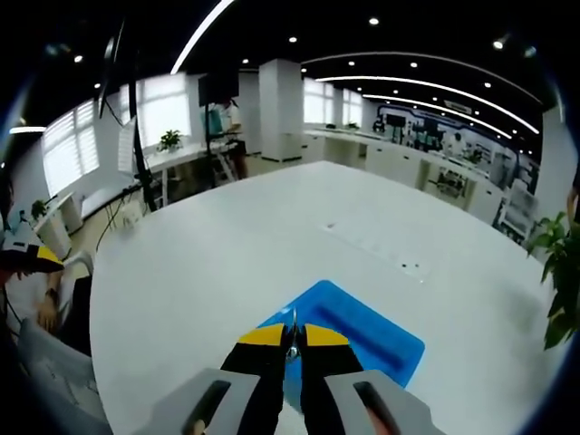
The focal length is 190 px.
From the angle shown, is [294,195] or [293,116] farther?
[293,116]

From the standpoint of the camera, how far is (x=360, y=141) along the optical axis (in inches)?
93.94

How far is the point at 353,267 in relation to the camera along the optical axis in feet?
1.121

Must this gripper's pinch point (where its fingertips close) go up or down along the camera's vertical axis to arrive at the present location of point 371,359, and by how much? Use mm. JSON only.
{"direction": "down", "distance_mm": 101}

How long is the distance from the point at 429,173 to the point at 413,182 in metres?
0.860

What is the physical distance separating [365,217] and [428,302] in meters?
0.296

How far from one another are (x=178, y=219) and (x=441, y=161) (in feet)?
9.438

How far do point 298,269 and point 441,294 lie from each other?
0.932ft

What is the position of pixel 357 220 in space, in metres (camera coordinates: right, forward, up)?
(0.172, 0.485, 0.030)

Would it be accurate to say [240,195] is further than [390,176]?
No

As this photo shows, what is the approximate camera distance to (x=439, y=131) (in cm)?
314.7

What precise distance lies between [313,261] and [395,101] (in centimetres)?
654.8

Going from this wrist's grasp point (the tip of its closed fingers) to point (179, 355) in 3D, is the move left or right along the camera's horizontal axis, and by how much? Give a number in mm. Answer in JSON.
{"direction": "left", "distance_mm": 157}

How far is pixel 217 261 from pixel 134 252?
25.2 cm

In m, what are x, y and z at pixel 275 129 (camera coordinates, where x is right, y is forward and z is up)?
(-0.327, 3.456, 2.072)

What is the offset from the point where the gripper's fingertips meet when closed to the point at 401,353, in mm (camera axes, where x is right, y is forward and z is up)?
(134, 52, -92)

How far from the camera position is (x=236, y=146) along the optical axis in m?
2.035

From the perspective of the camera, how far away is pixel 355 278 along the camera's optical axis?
1.044ft

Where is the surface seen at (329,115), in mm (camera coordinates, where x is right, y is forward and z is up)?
(1110, 4893, 3481)

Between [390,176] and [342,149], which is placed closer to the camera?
[390,176]

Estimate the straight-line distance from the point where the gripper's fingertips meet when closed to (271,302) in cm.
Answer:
16.4

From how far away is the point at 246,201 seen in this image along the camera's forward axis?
58.1 cm

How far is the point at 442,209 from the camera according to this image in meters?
0.569

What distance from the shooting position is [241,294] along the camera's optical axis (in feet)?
0.950

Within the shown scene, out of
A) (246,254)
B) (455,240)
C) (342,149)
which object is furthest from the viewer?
(342,149)

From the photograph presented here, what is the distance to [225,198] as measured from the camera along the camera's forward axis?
61.2cm

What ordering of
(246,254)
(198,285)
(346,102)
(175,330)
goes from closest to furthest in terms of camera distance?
1. (175,330)
2. (198,285)
3. (246,254)
4. (346,102)
